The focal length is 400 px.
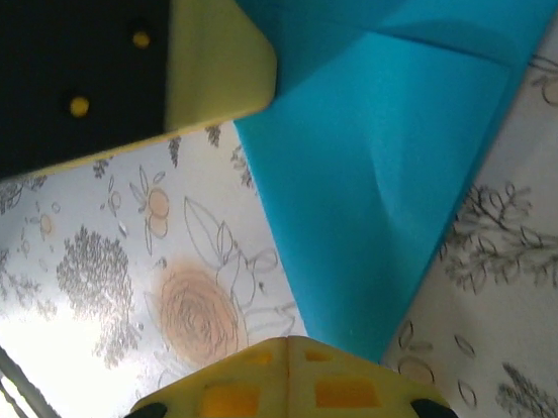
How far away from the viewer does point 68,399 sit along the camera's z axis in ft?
0.659

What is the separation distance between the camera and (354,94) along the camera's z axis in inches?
3.72

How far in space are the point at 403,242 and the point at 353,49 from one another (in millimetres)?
47

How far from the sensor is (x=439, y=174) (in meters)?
0.087

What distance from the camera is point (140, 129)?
0.074 m

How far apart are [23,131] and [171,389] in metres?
0.050

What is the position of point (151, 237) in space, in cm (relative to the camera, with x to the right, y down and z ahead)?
(-4.7, 1.1, 14.5)

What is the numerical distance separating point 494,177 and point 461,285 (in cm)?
2.5

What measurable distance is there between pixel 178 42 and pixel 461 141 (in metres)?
0.061

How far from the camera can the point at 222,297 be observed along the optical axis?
130mm

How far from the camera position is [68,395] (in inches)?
7.88

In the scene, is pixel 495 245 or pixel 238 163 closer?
pixel 495 245

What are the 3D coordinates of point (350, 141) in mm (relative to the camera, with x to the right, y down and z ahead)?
(18, -17, 97)

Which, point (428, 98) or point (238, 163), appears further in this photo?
point (238, 163)

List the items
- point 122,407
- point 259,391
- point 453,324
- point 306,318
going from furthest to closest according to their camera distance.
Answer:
point 122,407 → point 306,318 → point 453,324 → point 259,391

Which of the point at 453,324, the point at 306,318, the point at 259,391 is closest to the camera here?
the point at 259,391

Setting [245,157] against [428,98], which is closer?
[428,98]

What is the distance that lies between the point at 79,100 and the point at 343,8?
0.063m

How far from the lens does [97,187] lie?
0.522 feet

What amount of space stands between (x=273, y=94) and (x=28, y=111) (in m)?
0.057

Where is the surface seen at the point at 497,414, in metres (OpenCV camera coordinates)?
(0.050, 0.047, 0.089)

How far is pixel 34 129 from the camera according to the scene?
0.218 feet

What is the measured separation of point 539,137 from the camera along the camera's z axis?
0.252ft
